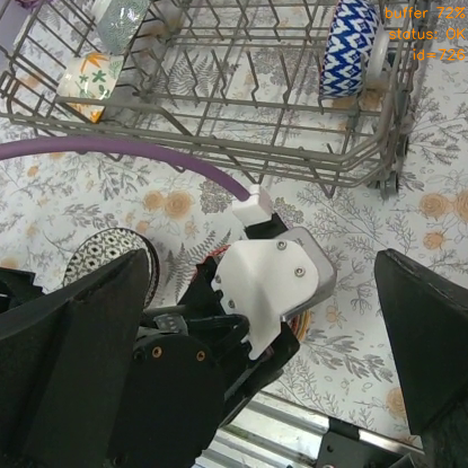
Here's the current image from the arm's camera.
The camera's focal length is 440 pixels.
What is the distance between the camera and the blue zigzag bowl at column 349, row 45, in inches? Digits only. 16.8
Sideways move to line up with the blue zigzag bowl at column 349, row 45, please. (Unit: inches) 3.2 to the right
